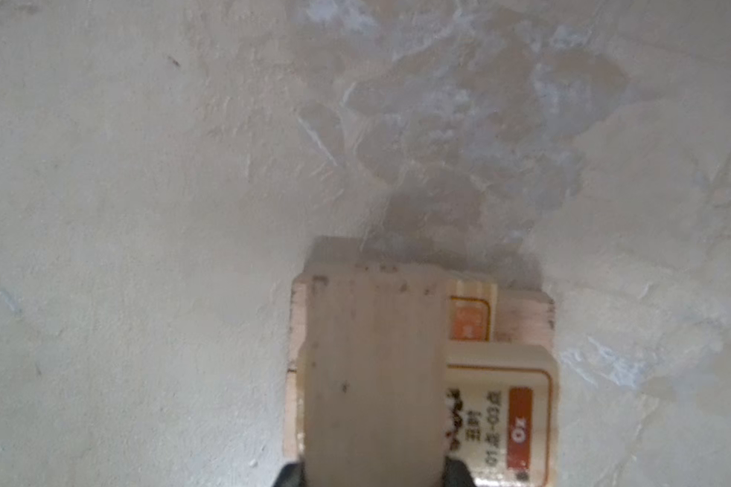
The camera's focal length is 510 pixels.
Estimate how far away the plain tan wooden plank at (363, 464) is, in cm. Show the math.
Real span ≈ 2.4 cm
Edges: (304, 463), (442, 466)
Span in pixels = √((442 - 304)² + (466 - 463)²) = 138 px
Distance from the camera = focal length × real span / span in pixels = 510 × 2.4 / 138 = 8.9 cm
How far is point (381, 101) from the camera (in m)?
0.154
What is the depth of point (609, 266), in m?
0.153
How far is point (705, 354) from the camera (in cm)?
15.2
